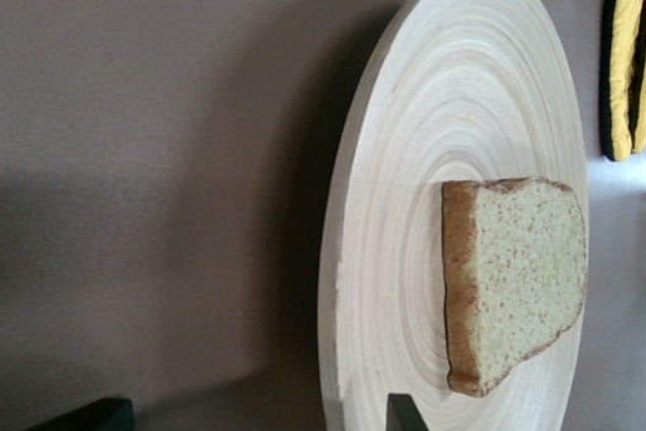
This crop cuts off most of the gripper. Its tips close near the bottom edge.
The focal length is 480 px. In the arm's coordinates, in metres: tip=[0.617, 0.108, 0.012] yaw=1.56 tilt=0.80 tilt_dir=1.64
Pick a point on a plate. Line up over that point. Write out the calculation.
Plate: pixel (384, 313)
Where the gripper would land: (228, 413)
Gap right in the image ~ 0.073 m
Gap up in the image ~ 0.029 m
Image right, in the arm's axes = (cos(yaw), sin(yaw)) = (cos(1.56), sin(1.56)) = (0.011, 1.000)
Image up, in the arm's axes = (-sin(yaw), cos(yaw)) = (-1.000, 0.011)
Move = gap right * image right + gap up * image up = 0.073 * (0.011, 1.000) + 0.029 * (-1.000, 0.011) = (-0.028, 0.073) m
Goal = tip + move = (0.617, 0.108) + (-0.028, 0.073) = (0.589, 0.181) m
Distance to move = sqrt((-0.028)**2 + 0.073**2) = 0.078 m
Lined up to begin with (within 0.02 m)? 0.078 >= 0.02, so no
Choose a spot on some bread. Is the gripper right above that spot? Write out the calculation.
Bread: pixel (516, 282)
Where the gripper would land: (228, 413)
Gap right in the image ~ 0.190 m
Gap up in the image ~ 0.033 m
Image right, in the arm's axes = (cos(yaw), sin(yaw)) = (cos(1.56), sin(1.56)) = (0.011, 1.000)
Image up, in the arm's axes = (-sin(yaw), cos(yaw)) = (-1.000, 0.011)
Move = gap right * image right + gap up * image up = 0.190 * (0.011, 1.000) + 0.033 * (-1.000, 0.011) = (-0.031, 0.190) m
Goal = tip + move = (0.617, 0.108) + (-0.031, 0.190) = (0.586, 0.298) m
Distance to move = sqrt((-0.031)**2 + 0.190**2) = 0.193 m
Lined up (within 0.02 m)? 0.193 >= 0.02, so no
